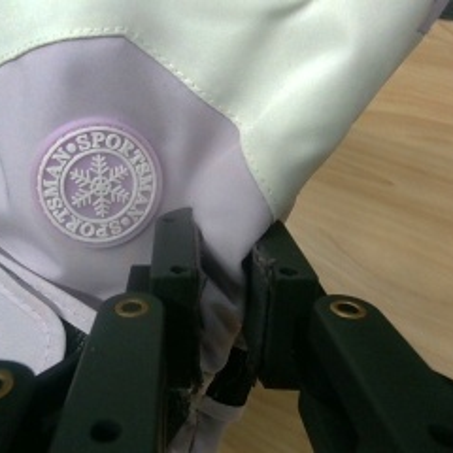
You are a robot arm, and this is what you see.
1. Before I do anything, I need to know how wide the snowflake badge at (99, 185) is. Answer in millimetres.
Around 27 mm.
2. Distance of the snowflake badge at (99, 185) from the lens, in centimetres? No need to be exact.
Around 9 cm.
